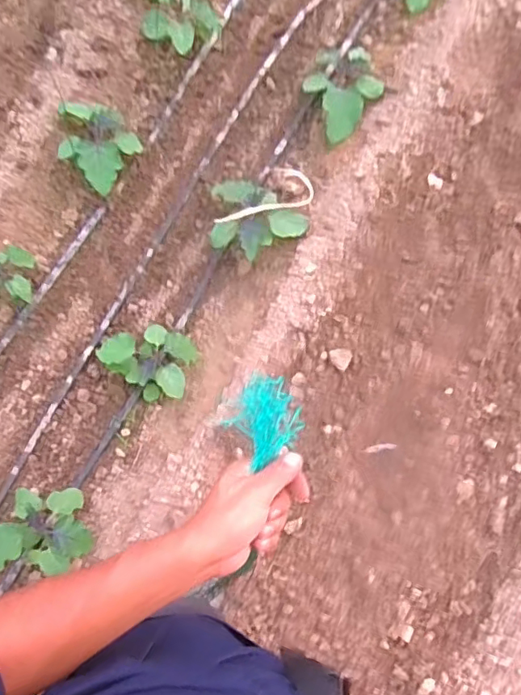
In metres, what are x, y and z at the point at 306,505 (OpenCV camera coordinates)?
(0.126, 0.439, 1.496)

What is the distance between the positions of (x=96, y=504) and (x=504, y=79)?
1854 mm

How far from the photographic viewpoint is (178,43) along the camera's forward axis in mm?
1982

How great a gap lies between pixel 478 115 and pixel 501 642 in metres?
1.589

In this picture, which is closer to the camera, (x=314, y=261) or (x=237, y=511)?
(x=237, y=511)

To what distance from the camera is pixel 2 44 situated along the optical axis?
2.106 metres

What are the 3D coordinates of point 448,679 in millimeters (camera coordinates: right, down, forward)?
(477, 829, 1294)

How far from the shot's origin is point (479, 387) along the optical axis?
1.672m

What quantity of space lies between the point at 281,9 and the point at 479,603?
2015 mm

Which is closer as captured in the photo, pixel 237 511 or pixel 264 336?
pixel 237 511

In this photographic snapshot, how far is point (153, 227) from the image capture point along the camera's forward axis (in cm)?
187.7

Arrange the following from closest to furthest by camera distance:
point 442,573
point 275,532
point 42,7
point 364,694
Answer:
point 275,532
point 364,694
point 442,573
point 42,7

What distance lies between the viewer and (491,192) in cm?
194.9

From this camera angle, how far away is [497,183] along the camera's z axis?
1.962 metres

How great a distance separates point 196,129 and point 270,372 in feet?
2.975

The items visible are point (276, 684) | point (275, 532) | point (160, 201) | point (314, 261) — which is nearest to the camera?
point (276, 684)

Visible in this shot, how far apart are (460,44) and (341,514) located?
148.2 centimetres

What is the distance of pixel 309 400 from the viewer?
1.604 metres

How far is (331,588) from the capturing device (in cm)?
141.0

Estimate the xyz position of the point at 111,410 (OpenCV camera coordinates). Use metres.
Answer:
(-0.433, 0.190, 1.595)

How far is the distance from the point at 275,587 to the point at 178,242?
3.568ft

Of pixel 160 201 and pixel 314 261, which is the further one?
pixel 160 201

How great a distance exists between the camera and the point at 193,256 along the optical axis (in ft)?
5.992
